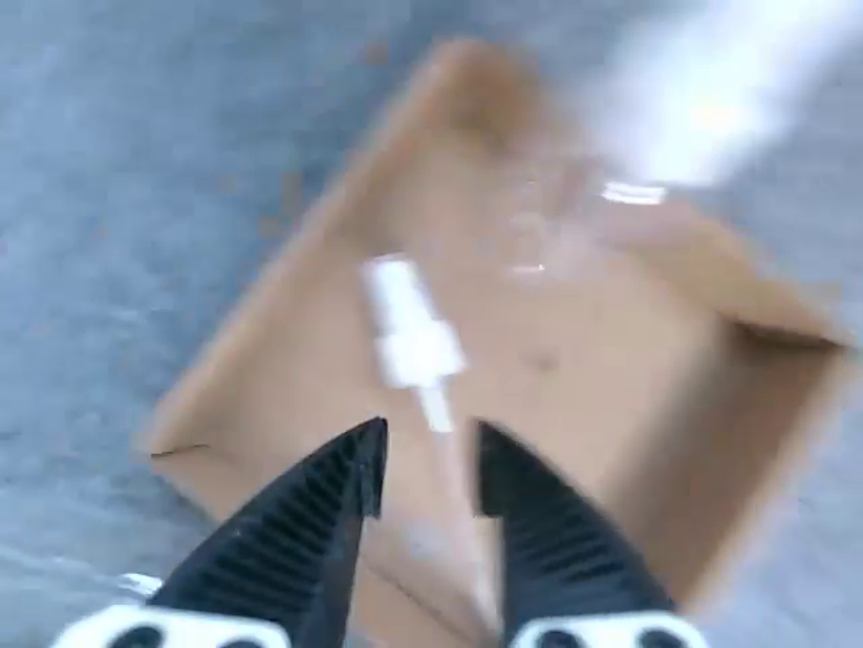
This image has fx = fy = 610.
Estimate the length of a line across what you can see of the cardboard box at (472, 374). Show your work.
True size ≈ 15.2 cm
Edge pixels: (297, 236), (722, 570)
Apparent size = sqrt((722 - 297)^2 + (570 - 236)^2) = 541 px
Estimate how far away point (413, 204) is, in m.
0.208
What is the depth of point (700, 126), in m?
0.219
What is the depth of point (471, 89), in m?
0.194
